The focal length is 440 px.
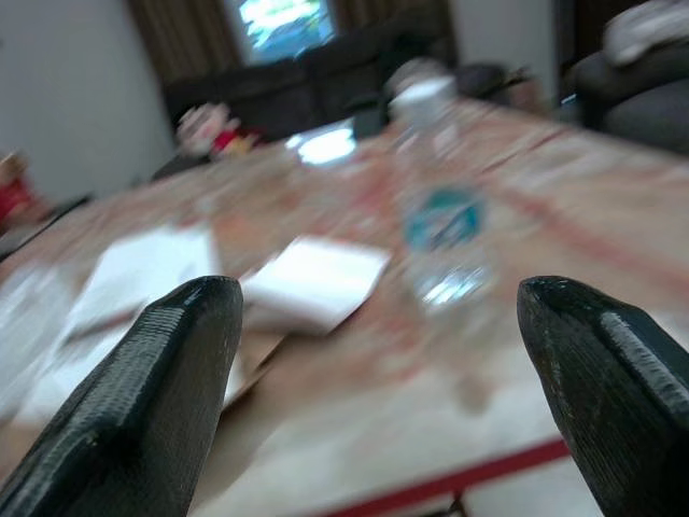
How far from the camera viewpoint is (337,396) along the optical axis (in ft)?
0.842

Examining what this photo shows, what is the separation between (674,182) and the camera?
1.201 ft

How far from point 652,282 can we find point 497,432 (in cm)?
14.8

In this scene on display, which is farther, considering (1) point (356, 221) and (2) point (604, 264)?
(1) point (356, 221)

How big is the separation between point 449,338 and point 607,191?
0.227 metres

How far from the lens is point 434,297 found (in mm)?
309

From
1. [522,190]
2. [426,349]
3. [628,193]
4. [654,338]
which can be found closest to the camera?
[654,338]

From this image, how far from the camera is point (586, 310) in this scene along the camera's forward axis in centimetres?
7.5

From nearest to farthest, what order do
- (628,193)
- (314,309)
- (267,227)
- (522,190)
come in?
(314,309)
(628,193)
(522,190)
(267,227)

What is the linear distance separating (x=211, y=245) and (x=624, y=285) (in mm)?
425

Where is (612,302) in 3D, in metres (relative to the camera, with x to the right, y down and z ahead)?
(0.047, 0.007, 0.077)

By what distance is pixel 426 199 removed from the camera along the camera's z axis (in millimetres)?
276

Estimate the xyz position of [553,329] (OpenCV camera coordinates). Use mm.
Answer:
(40, 13, 83)

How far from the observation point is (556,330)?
0.082m

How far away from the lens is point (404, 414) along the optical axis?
234 mm

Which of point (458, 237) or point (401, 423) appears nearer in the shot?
point (401, 423)

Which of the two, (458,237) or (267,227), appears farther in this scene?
(267,227)

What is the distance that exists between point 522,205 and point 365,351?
0.222m

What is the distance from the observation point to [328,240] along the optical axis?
0.447 m

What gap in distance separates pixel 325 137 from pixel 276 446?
29.05 inches

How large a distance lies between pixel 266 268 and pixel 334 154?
432 millimetres

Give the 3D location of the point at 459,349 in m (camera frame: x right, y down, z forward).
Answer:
(0.069, 0.054, 0.266)

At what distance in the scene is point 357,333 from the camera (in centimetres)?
30.5
